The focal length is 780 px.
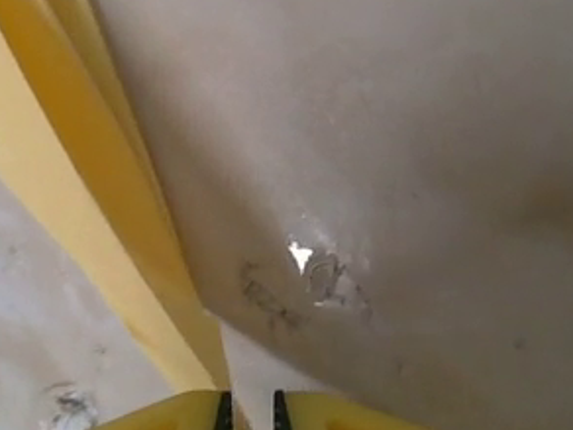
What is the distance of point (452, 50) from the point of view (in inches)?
3.53

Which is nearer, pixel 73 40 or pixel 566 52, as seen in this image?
pixel 566 52

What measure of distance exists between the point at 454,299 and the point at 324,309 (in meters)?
0.018

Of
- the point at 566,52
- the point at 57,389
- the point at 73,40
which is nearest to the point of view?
the point at 566,52

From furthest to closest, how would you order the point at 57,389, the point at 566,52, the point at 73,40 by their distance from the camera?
the point at 57,389 → the point at 73,40 → the point at 566,52

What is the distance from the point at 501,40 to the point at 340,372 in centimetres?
4.9

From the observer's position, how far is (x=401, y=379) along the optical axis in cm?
10.3

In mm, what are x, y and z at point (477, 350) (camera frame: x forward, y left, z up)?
(98, -23, -16)

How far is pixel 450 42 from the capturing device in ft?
0.293

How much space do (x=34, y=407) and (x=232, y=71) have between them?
0.237 ft

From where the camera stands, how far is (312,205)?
0.103m

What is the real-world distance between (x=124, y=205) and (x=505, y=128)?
0.053 metres

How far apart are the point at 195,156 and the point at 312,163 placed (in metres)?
0.018

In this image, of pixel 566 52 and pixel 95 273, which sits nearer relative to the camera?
pixel 566 52

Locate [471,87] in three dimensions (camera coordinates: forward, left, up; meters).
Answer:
(0.090, -0.021, 0.015)

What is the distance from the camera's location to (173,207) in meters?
0.112

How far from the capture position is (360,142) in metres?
0.097

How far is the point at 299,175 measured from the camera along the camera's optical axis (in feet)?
0.336

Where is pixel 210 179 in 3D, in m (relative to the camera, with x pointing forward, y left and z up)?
(0.109, 0.011, 0.005)

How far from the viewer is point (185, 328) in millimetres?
114

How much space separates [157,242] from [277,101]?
0.091 feet

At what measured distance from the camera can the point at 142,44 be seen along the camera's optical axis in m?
0.108
